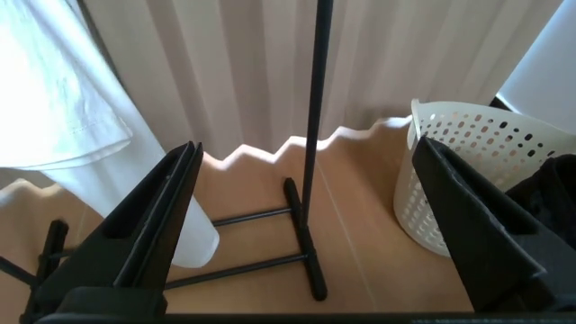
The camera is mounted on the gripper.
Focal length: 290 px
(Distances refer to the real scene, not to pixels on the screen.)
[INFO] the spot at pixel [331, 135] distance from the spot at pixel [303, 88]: 256 millimetres.
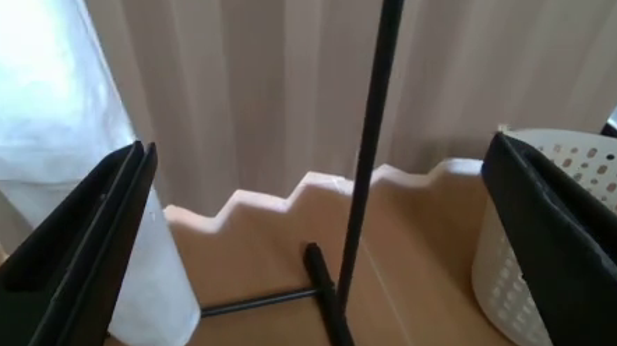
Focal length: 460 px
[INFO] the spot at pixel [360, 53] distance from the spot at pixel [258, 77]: 220 millimetres.
